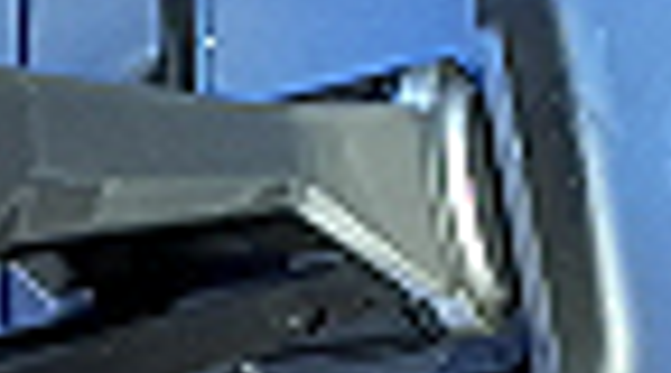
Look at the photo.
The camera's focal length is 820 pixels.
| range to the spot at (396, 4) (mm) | 443 |
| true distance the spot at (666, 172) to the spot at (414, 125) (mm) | 123 |
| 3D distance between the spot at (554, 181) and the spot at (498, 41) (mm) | 72 |
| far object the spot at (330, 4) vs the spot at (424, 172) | spot at (330, 4) |
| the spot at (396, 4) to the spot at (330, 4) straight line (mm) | 39 |
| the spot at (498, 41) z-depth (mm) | 388 |
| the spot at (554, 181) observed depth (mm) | 377 |
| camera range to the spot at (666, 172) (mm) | 357 |
